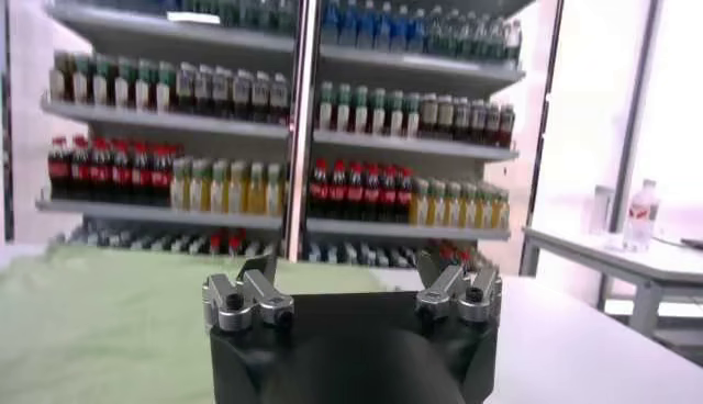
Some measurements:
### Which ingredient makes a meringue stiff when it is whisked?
Egg whites

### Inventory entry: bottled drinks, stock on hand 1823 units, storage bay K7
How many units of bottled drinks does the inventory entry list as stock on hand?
The entry lists 1823 units on hand.

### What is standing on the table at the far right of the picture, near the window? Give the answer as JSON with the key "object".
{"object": "a clear plastic bottle with a white cap and a reddish label"}

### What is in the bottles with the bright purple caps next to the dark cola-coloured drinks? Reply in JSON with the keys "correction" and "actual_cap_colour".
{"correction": "The dark cola-coloured drinks are not beside any bottles with bright purple caps; the bottles next to them hold a yellow-orange drink", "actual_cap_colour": "pale green or yellowish"}

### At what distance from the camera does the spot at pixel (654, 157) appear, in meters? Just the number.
2.30

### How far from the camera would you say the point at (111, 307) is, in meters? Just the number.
0.41

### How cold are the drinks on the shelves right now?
I can't tell how cold the drinks are from a photo.

